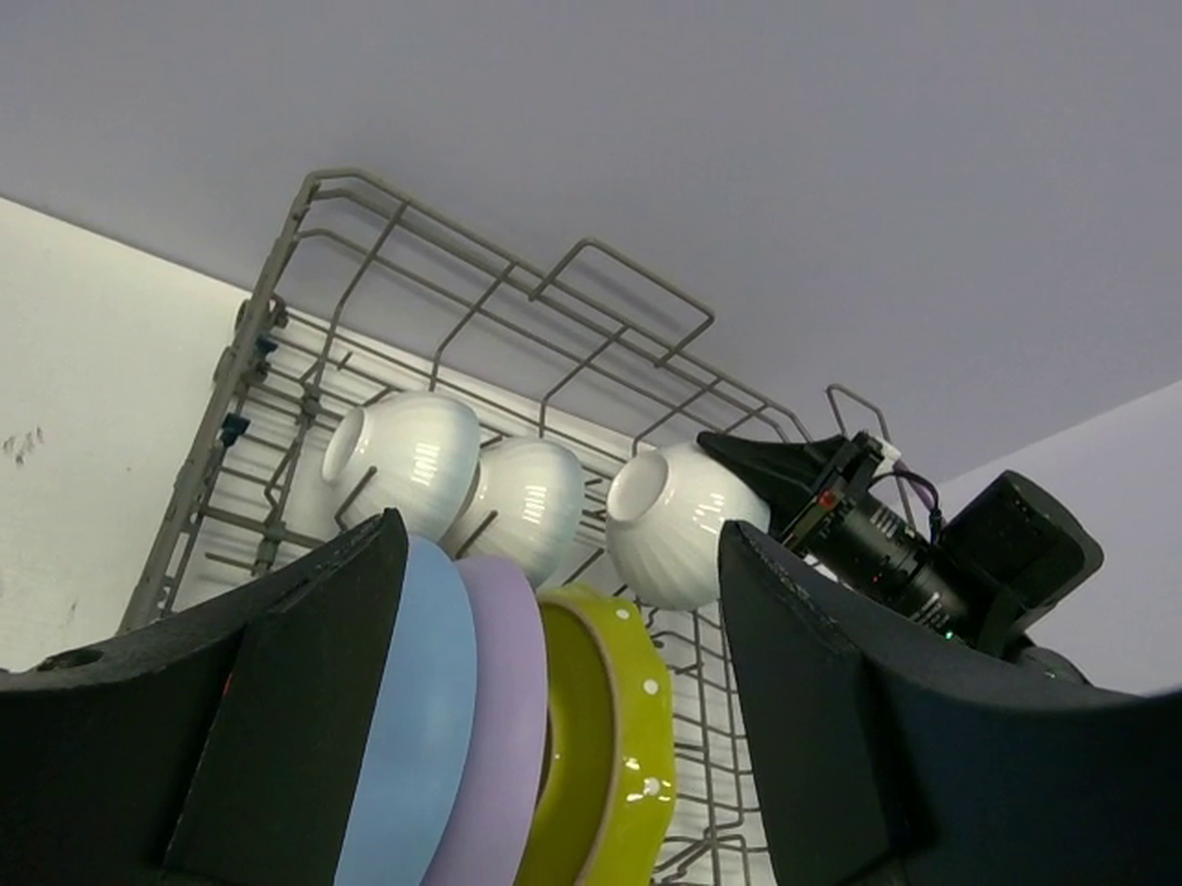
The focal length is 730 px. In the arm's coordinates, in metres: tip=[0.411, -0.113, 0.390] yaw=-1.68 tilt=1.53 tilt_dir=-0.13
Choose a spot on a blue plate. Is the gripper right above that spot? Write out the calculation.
Blue plate: pixel (420, 730)
Where the gripper would land: (155, 801)
Offset right in the picture ≈ 0.044 m
Offset up in the picture ≈ 0.000 m
Picture right, in the arm's axes = (cos(yaw), sin(yaw)) = (cos(-1.68), sin(-1.68)) = (-0.109, -0.994)
Picture up, in the arm's axes = (-sin(yaw), cos(yaw)) = (0.994, -0.109)
Move = offset right · picture right + offset up · picture up = 0.044 · (-0.109, -0.994) + 0.000 · (0.994, -0.109) = (-0.005, -0.044) m
New position = tip + move = (0.411, -0.113) + (-0.005, -0.044) = (0.406, -0.157) m
Distance to move = √((-0.005)² + (-0.044)²) = 0.044 m
Lined up (within 0.02 m)? 0.044 ≥ 0.02, so no
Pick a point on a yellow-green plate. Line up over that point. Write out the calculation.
Yellow-green plate: pixel (610, 783)
Where the gripper would land: (155, 801)
Offset right in the picture ≈ 0.134 m
Offset up in the picture ≈ -0.005 m (as if seen from straight overhead; perspective puts the point's pixel above the landing spot)
Picture right, in the arm's axes = (cos(yaw), sin(yaw)) = (cos(-1.68), sin(-1.68)) = (-0.109, -0.994)
Picture up, in the arm's axes = (-sin(yaw), cos(yaw)) = (0.994, -0.109)
Move = offset right · picture right + offset up · picture up = 0.134 · (-0.109, -0.994) + (-0.005) · (0.994, -0.109) = (-0.020, -0.133) m
New position = tip + move = (0.411, -0.113) + (-0.020, -0.133) = (0.391, -0.246) m
Distance to move = √((-0.020)² + (-0.133)²) = 0.134 m
Lined up already (within 0.02 m)? 0.134 ≥ 0.02, so no
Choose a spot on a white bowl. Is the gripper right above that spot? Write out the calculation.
White bowl: pixel (671, 499)
Where the gripper would land: (155, 801)
Offset right in the picture ≈ 0.193 m
Offset up in the picture ≈ 0.168 m
Picture right, in the arm's axes = (cos(yaw), sin(yaw)) = (cos(-1.68), sin(-1.68)) = (-0.109, -0.994)
Picture up, in the arm's axes = (-sin(yaw), cos(yaw)) = (0.994, -0.109)
Move = offset right · picture right + offset up · picture up = 0.193 · (-0.109, -0.994) + 0.168 · (0.994, -0.109) = (0.146, -0.210) m
New position = tip + move = (0.411, -0.113) + (0.146, -0.210) = (0.557, -0.323) m
Distance to move = √(0.146² + (-0.210)²) = 0.256 m
Lined up (within 0.02 m)? 0.256 ≥ 0.02, so no
